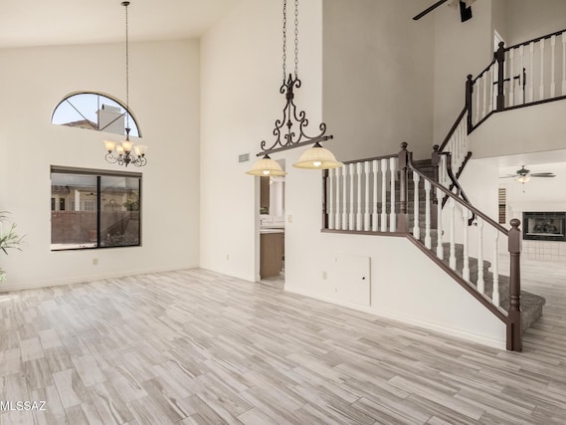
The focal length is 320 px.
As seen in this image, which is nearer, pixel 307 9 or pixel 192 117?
pixel 307 9

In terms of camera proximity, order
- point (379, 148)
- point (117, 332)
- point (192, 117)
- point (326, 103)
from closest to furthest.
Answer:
point (117, 332), point (326, 103), point (379, 148), point (192, 117)

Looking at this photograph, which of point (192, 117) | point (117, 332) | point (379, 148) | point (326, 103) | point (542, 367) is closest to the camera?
point (542, 367)

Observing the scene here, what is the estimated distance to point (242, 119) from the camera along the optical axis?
6450 millimetres

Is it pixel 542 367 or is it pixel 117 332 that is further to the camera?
pixel 117 332

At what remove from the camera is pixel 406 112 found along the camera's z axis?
21.7 ft

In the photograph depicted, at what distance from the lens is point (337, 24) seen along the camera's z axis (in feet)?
16.7

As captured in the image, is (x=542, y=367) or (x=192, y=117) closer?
(x=542, y=367)

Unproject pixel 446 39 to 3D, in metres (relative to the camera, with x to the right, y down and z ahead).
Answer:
(3.68, -3.90, 7.35)

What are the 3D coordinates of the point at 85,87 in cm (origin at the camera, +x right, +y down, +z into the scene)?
(-385, -244, 623)

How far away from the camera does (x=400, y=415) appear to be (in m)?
2.12

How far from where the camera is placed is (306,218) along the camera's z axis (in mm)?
5139

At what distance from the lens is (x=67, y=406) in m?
2.20

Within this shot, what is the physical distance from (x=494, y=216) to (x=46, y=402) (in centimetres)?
698

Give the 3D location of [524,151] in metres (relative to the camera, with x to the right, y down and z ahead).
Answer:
(3.65, -0.92, 4.94)

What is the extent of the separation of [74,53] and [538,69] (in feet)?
30.3

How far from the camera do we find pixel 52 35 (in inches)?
211

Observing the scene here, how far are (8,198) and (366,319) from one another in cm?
610

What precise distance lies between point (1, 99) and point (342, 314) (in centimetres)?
653

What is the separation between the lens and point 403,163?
3896 millimetres

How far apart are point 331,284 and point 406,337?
4.88 ft

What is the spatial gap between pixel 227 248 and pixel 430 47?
641cm

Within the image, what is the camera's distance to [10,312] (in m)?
4.35
